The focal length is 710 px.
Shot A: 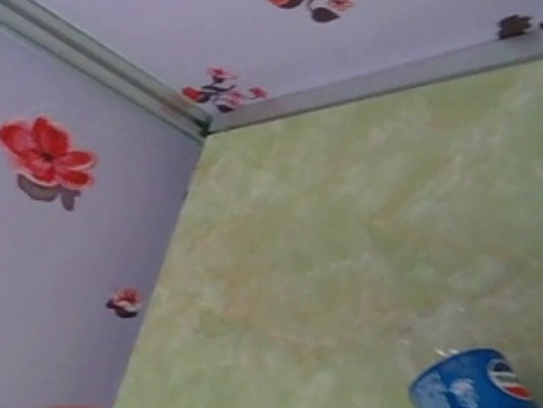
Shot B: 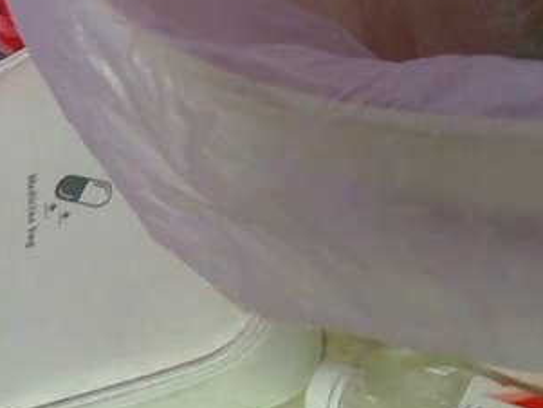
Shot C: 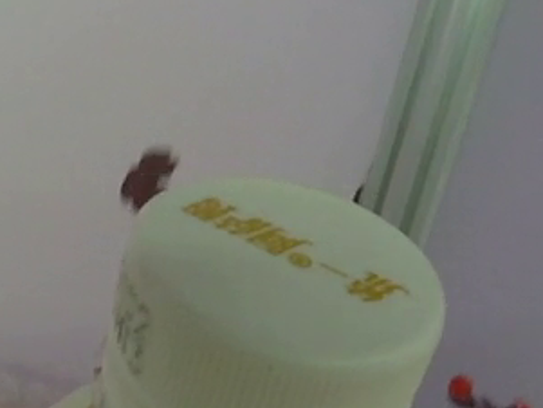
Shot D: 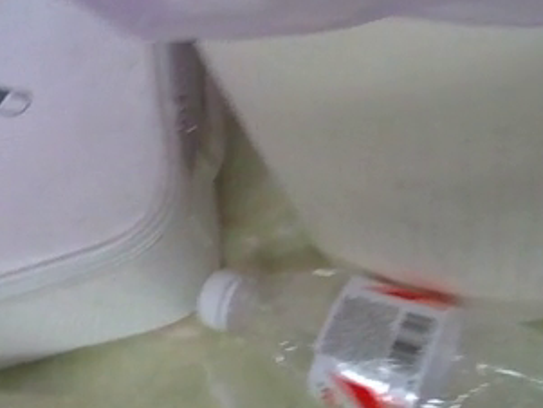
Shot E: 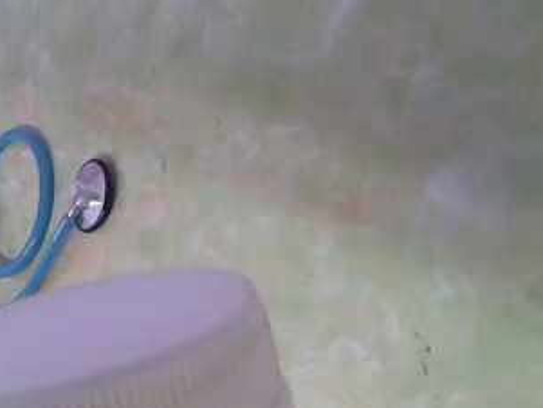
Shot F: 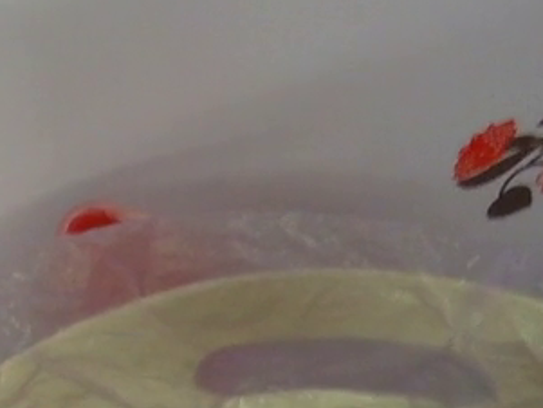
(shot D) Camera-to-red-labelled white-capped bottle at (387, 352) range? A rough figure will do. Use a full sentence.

From where the picture was taken, the red-labelled white-capped bottle at (387, 352) is about 30 centimetres away.

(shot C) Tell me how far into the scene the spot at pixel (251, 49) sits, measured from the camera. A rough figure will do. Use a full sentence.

The estimated depth of the spot at pixel (251, 49) from the camera is 42 centimetres.

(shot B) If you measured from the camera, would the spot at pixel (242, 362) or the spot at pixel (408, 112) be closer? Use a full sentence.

From the camera's viewpoint, the closer of the spot at pixel (242, 362) and the spot at pixel (408, 112) is the spot at pixel (408, 112).

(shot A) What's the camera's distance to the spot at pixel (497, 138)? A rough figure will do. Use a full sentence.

The z-distance from the camera to the spot at pixel (497, 138) is 51 centimetres.

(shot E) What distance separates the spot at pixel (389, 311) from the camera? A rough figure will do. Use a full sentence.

From where the picture was taken, the spot at pixel (389, 311) is about 28 centimetres away.

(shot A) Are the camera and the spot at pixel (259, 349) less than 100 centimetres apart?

yes

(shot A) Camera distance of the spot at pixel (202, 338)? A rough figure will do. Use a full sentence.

Seen from the camera, the spot at pixel (202, 338) lies at a depth of 65 centimetres.

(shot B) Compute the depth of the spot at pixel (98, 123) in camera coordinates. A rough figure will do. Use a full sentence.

The range from the camera to the spot at pixel (98, 123) is 14 centimetres.

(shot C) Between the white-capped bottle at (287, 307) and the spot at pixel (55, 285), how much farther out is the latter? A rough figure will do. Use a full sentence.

How much farther the spot at pixel (55, 285) is than the white-capped bottle at (287, 307) from the camera: 35 centimetres.

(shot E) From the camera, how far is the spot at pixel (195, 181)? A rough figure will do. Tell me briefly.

The depth of the spot at pixel (195, 181) is 37 centimetres.

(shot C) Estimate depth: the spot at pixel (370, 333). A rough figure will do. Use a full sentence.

The estimated depth of the spot at pixel (370, 333) from the camera is 6 centimetres.

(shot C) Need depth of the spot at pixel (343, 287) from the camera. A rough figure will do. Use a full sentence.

The estimated depth of the spot at pixel (343, 287) from the camera is 6 centimetres.

